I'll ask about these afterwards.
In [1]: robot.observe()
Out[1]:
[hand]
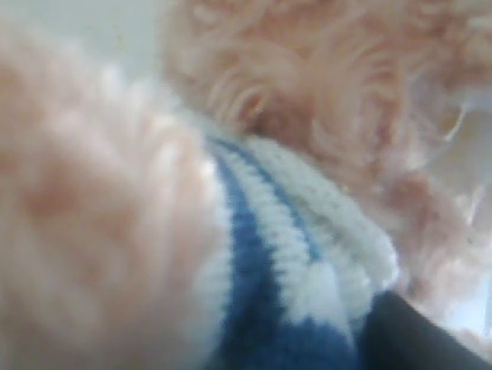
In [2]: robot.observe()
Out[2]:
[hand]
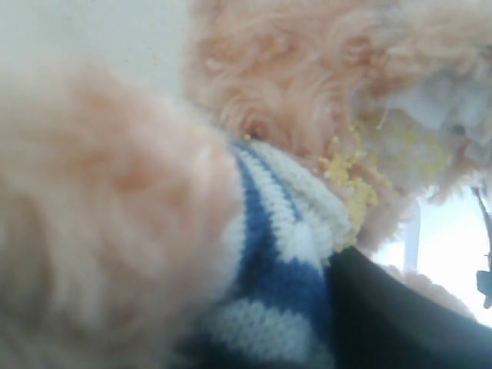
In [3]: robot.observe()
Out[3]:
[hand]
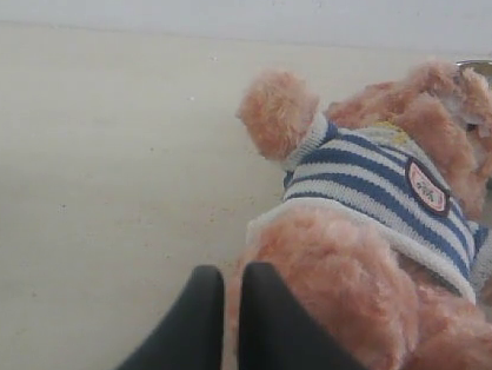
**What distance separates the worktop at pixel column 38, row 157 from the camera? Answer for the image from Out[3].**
45.3 centimetres

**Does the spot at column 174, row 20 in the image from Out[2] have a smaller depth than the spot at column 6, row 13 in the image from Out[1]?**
No

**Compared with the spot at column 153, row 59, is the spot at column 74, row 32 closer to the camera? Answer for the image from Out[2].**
Yes

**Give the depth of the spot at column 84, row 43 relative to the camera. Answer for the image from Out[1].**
26.6 centimetres

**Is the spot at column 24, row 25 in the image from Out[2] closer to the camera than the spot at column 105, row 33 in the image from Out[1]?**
Yes

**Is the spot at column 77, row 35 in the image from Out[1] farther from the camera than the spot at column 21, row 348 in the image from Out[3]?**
No

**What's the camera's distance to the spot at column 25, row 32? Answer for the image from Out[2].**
20.4 centimetres

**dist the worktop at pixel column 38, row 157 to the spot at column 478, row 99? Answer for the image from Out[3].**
32.2 centimetres

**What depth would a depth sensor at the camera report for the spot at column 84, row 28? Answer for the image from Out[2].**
23.1 centimetres

